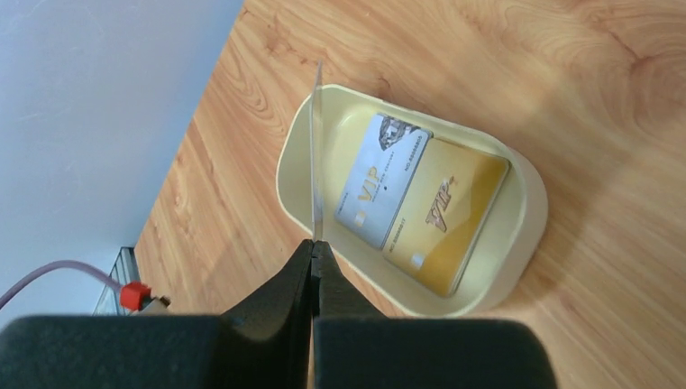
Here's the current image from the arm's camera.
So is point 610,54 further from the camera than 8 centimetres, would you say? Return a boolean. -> true
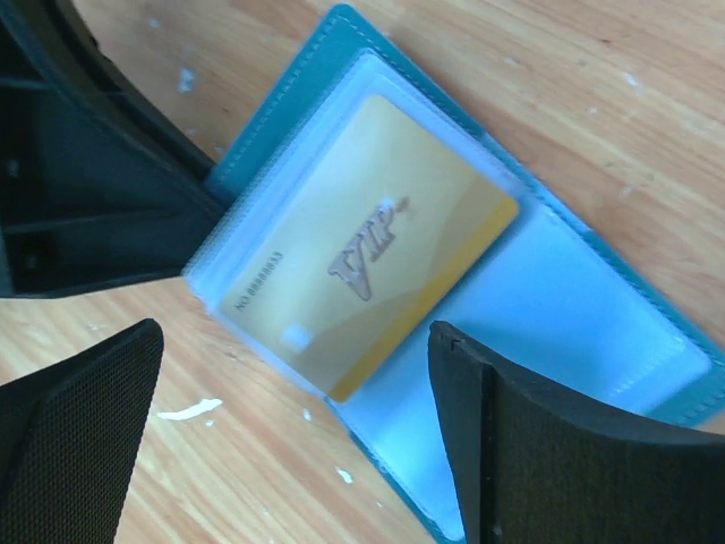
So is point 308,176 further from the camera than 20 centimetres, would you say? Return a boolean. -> false
